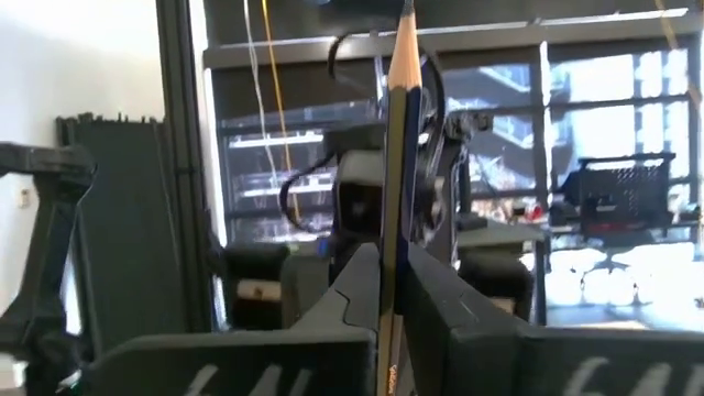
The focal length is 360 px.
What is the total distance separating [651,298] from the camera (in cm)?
279.3

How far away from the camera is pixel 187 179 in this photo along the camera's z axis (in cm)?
49.4

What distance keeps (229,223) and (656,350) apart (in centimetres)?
362.6

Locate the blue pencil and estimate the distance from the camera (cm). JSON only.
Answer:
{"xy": [396, 165], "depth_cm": 9.0}

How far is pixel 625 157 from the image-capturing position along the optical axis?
194.3 centimetres

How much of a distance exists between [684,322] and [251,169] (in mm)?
3558

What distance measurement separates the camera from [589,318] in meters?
2.666

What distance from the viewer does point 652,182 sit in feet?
6.372

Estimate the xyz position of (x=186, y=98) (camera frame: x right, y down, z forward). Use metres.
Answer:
(-0.239, -0.138, 0.490)

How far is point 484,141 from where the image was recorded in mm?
3464

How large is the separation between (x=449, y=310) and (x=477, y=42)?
373.8cm

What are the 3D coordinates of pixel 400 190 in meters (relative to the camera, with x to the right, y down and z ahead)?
(0.011, -0.002, 0.093)

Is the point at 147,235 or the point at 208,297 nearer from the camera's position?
the point at 208,297

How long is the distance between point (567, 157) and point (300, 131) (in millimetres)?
2582

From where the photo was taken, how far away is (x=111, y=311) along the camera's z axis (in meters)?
2.410

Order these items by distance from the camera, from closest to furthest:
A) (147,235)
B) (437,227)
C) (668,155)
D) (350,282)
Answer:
1. (350,282)
2. (437,227)
3. (668,155)
4. (147,235)

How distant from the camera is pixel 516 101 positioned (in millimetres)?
3418

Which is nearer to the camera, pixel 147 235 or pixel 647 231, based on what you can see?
pixel 647 231
